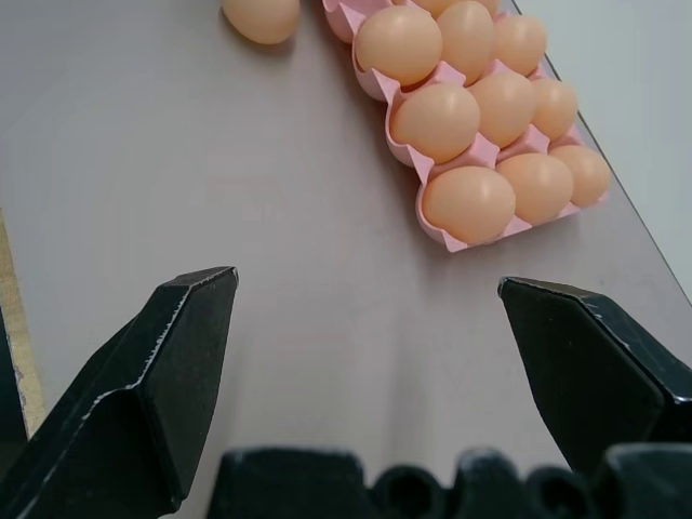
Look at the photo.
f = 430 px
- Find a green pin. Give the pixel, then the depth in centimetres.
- Not visible
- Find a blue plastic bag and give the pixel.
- Not in view
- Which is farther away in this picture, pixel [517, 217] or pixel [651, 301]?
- Pixel [651, 301]
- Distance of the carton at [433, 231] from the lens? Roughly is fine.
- 21 cm
